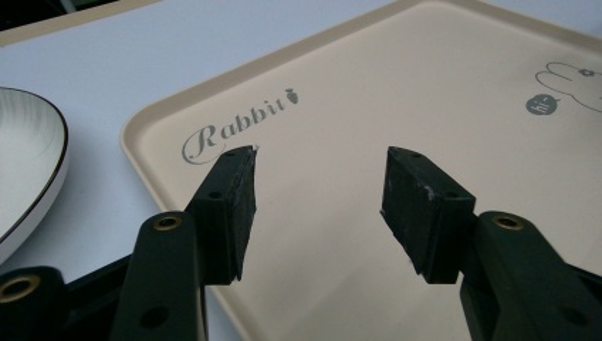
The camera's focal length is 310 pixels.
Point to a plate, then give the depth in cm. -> 27,176, 18.8 centimeters
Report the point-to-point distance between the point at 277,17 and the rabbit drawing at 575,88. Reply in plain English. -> Best guess: 28.1 centimeters.
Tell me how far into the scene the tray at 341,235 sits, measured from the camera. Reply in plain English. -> The tray at 341,235 sits about 16.3 centimeters away.
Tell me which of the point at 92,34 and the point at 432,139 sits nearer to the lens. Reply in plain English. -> Closer: the point at 432,139
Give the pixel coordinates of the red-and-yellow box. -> I can't find the red-and-yellow box in this picture.
